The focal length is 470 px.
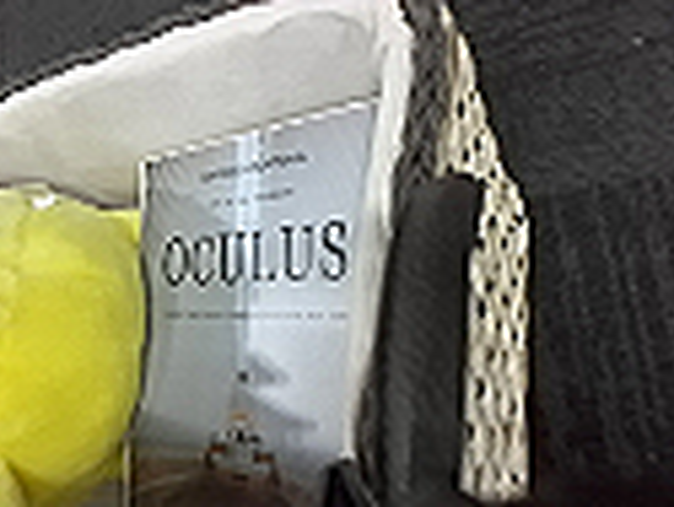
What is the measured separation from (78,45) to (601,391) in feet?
2.09

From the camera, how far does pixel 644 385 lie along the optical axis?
297 mm

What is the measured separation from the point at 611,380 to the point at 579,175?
12.9 centimetres

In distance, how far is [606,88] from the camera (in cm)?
31.8

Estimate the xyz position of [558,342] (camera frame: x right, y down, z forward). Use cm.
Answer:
(14.1, 5.7, 31.8)

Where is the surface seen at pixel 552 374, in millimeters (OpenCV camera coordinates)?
(138, 78, 318)

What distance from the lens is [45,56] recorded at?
578 mm

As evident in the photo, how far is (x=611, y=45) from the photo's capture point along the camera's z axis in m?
0.32

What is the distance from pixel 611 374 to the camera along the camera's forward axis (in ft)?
1.00

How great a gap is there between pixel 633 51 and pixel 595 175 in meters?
0.08

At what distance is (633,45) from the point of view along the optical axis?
313mm

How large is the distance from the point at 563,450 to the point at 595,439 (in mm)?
20

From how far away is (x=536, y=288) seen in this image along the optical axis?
325 mm

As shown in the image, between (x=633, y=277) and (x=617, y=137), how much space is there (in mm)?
88

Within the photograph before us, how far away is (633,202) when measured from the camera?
30.7 centimetres

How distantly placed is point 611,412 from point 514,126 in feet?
0.63

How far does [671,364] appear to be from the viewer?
0.961ft

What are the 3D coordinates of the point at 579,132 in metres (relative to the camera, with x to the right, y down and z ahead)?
(0.156, -0.079, 0.322)
